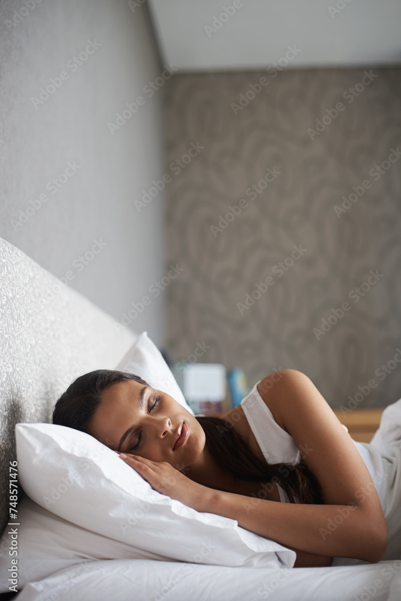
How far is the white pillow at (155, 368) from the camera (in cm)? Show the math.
Endpoints: (116, 367), (193, 413)
Real size ≈ 25.1 cm
Size in the image = √((193 - 116)² + (413 - 367)²) = 90 px
Focal length ≈ 450 px
Depth = focal length × real size / size in the image = 450 × 25.1 / 90 = 125.5 cm
